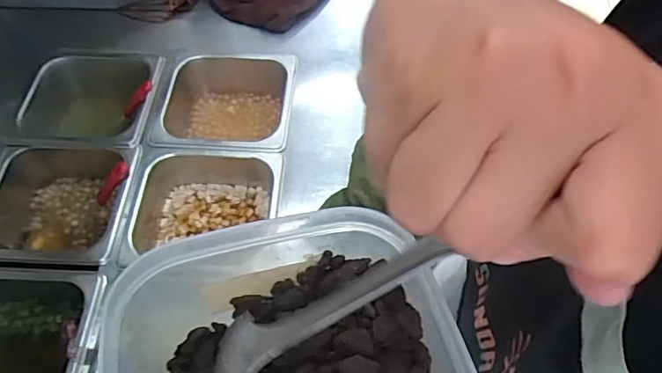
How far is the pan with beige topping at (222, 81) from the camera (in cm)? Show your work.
Edge pixels: (152, 122), (289, 122)
Actual span: about 18.5 cm
Span in the image = 289 - 152 = 137 px
Focal length: about 520 px
Distance = focal length * actual span / span in the image = 520 * 18.5 / 137 = 70.2 cm
